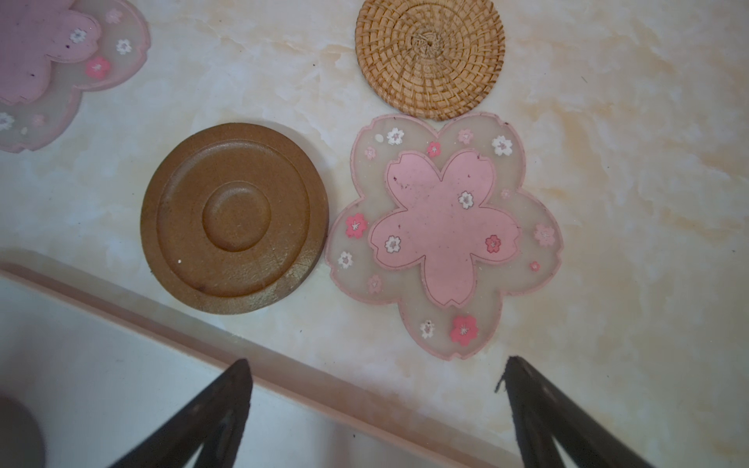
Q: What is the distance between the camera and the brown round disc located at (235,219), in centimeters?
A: Roughly 16.4 cm.
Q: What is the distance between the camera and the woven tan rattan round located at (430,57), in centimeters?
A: Roughly 18.8 cm.
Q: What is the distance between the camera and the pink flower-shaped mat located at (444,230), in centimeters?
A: Roughly 17.4 cm.
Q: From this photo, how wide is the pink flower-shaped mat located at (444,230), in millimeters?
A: Roughly 149 mm.
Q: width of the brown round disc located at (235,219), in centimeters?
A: Roughly 11.1 cm.
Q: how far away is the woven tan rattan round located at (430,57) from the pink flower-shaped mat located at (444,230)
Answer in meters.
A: Roughly 0.116 m.
